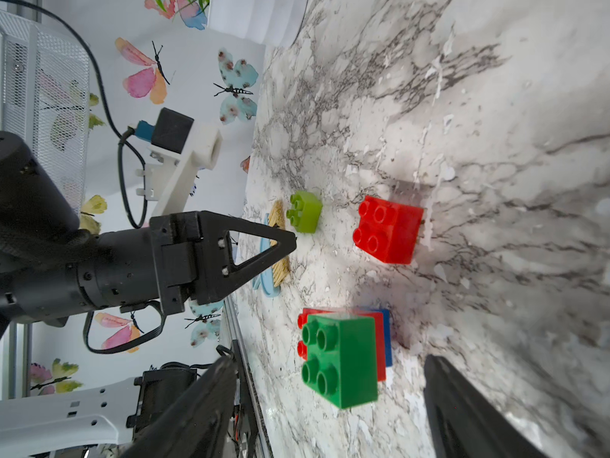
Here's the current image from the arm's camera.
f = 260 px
> What's the distance to the point at (549, 223) from the camera position, in cm? Leave out the unit.
8.8
> What's the distance to the point at (310, 145) from the camera position, in cm? Leave out the unit.
29.4
> What's the distance to the point at (209, 287) from the camera position, in cm? Leave out the unit.
18.5
